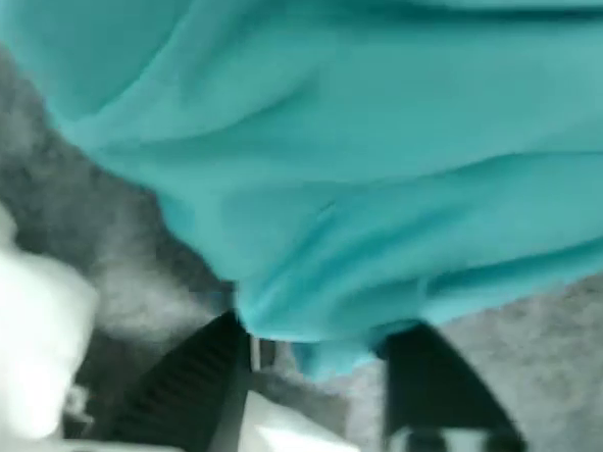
Measured in 3D, the distance from point <127, 99> to point <105, 303> is 5 cm.
Measured in 3D, the distance from point <179, 220> to point <274, 223> is 2 cm.
Measured in 3D, the distance from point <61, 367> to point <57, 196> is 3 cm.
The range from the camera to point <57, 196> is 9 cm.
Relative to the camera, point <61, 367> sits at a depth of 8 cm.
